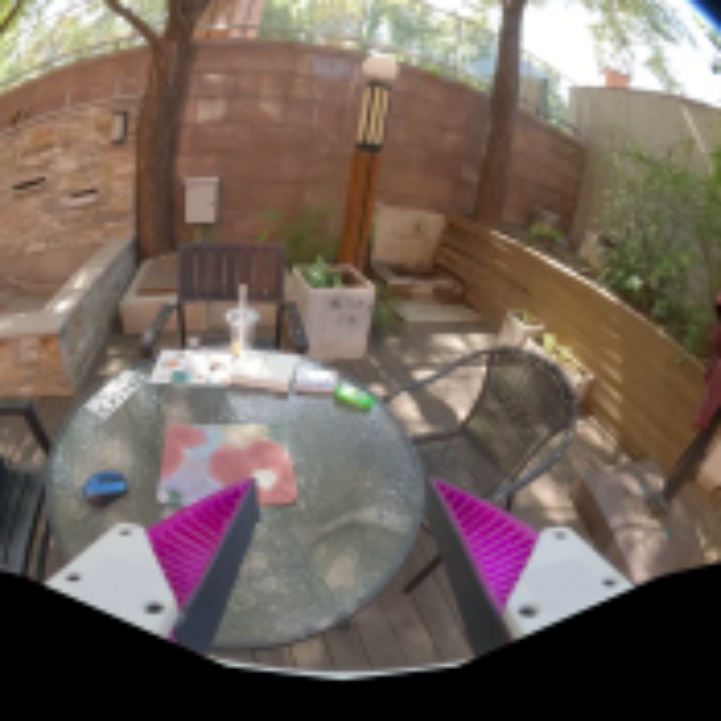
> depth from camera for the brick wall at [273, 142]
2.959 m
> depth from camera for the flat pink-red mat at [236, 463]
0.638 m
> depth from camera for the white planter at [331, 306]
2.089 m
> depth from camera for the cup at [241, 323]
0.890 m
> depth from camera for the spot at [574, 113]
3.663 m
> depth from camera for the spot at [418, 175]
3.571 m
